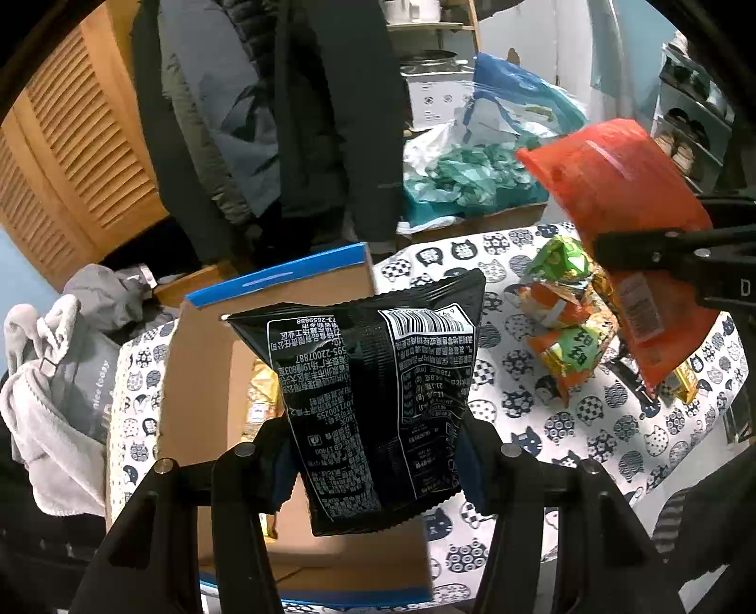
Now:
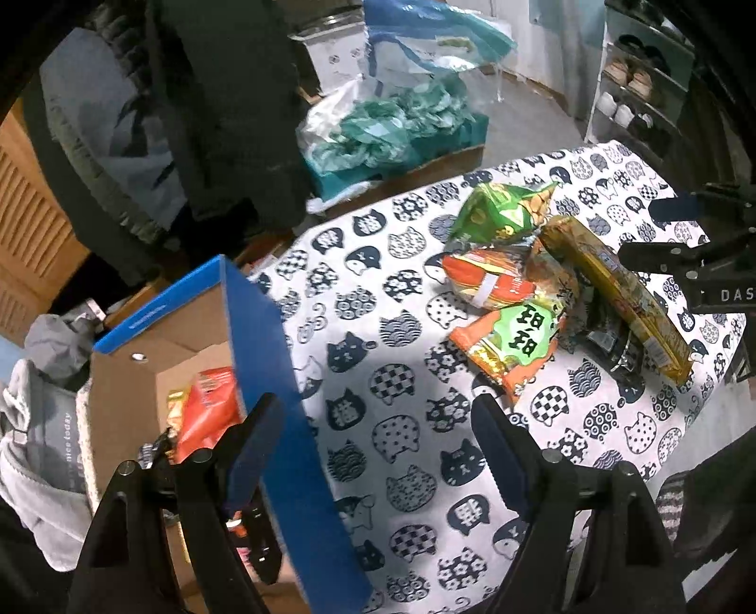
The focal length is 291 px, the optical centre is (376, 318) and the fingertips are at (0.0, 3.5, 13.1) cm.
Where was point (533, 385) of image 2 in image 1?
[578, 393]
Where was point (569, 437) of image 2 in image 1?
[603, 436]
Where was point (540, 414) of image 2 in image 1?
[582, 415]
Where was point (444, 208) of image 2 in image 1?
[522, 249]
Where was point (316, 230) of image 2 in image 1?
[419, 246]
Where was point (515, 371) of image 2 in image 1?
[570, 376]
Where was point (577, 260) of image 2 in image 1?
[616, 303]
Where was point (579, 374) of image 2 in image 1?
[612, 390]
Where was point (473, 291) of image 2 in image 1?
[547, 311]
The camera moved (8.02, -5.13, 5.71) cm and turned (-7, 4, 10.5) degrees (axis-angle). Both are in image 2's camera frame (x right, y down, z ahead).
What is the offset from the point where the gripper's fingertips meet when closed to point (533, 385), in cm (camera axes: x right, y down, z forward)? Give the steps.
In image 1: (578, 393)
Lens distortion: large, but it mostly cancels out here
Without the rotation = (578, 393) rotated by (7, -4, -10.5) degrees = (553, 320)
Parallax in y = 320 - 385 = -65 px
Pixels from centre = 320 - 318 = 2 px
Depth = (focal length * move down - pixels from centre * move ahead) / parallax = (291 * (-5.13) - 2 * 5.71) / (-65) = (-1492.83 - 11.42) / (-65) = -1504.25 / (-65) = 23.1 cm
Right of the camera ~ 14.2 cm
Down from the camera ~ 6.1 cm
From the fingertips = (right, down, depth) - fingertips = (14.2, 6.1, 23.1) - (0.0, 3.5, 13.1) = (14.2, 2.6, 10.0) cm
Between the fingers? no
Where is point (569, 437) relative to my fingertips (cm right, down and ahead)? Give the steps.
In image 1: (603, 436)
Lens distortion: large, but it mostly cancels out here
Without the rotation = (603, 436) rotated by (7, -4, -10.5) degrees = (579, 354)
Parallax in y = 354 - 437 = -83 px
Pixels from centre = 354 - 318 = 36 px
Depth = (focal length * move down - pixels from centre * move ahead) / parallax = (291 * (-5.13) - 36 * 5.71) / (-83) = (-1492.83 - 205.56) / (-83) = -1698.39 / (-83) = 20.5 cm
Right of the camera ~ 17.6 cm
Down from the camera ~ 10.9 cm
From the fingertips = (right, down, depth) - fingertips = (17.6, 10.9, 20.5) - (0.0, 3.5, 13.1) = (17.6, 7.4, 7.4) cm
Between the fingers? no
